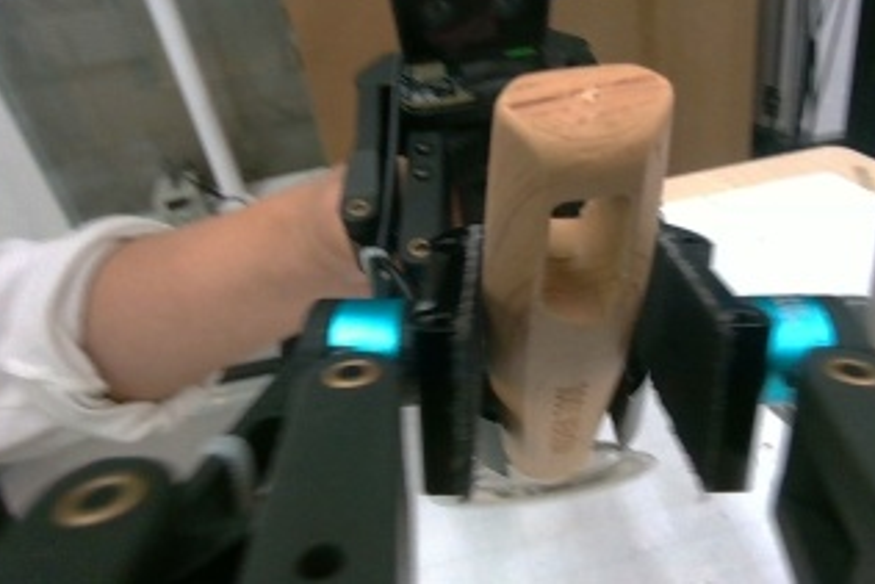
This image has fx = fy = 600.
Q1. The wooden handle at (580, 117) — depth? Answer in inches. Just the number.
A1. 2.8

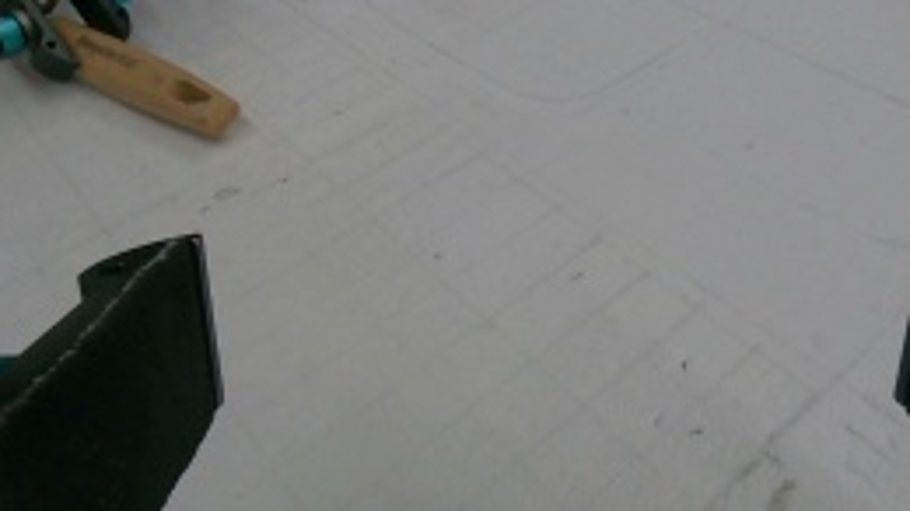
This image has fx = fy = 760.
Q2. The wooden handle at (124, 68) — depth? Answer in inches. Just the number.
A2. 11.9

